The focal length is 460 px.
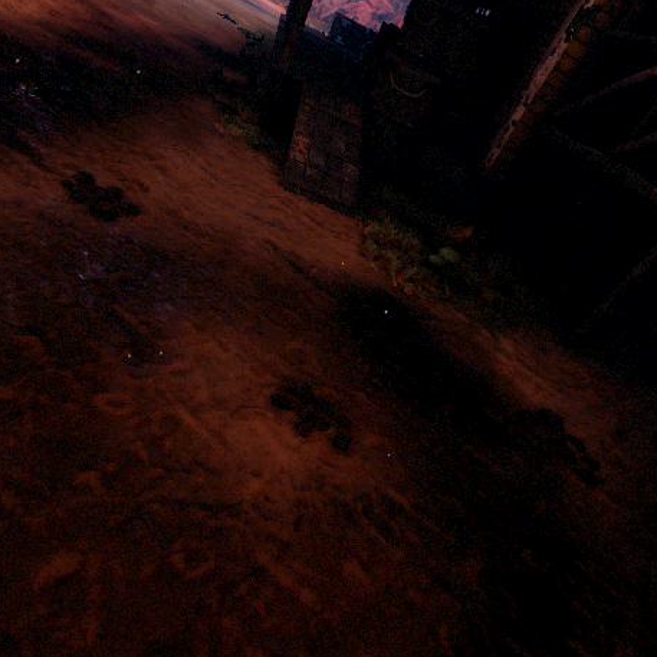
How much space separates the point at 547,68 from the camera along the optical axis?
7.78 metres

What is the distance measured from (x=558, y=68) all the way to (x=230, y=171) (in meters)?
5.63

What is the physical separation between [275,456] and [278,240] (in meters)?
2.87

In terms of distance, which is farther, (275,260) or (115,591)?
(275,260)

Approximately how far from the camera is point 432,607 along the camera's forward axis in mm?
2337

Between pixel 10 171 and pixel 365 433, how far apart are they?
12.1 ft

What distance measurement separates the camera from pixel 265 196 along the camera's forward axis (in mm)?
5948

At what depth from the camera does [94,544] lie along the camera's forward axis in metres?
1.91

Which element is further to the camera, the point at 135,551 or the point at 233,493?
the point at 233,493

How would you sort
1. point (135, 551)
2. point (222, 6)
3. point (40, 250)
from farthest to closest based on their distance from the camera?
point (222, 6)
point (40, 250)
point (135, 551)

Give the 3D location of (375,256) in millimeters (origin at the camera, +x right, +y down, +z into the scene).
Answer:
(582, -882, 5918)

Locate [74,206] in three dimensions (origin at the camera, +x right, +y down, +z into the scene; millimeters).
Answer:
(-2156, -1015, 3916)

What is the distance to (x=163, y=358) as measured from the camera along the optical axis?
2.96 m

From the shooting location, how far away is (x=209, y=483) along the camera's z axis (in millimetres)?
2373

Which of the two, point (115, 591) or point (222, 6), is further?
point (222, 6)

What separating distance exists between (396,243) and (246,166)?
2323mm

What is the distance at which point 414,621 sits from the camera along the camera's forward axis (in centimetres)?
223

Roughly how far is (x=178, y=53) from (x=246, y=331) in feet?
30.1

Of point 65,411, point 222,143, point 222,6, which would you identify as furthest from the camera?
point 222,6

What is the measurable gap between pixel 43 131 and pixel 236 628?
5076mm

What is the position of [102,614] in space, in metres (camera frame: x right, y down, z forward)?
(-0.90, 1.13, 1.71)

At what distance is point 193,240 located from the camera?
4.29 metres

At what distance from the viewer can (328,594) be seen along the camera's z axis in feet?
7.10
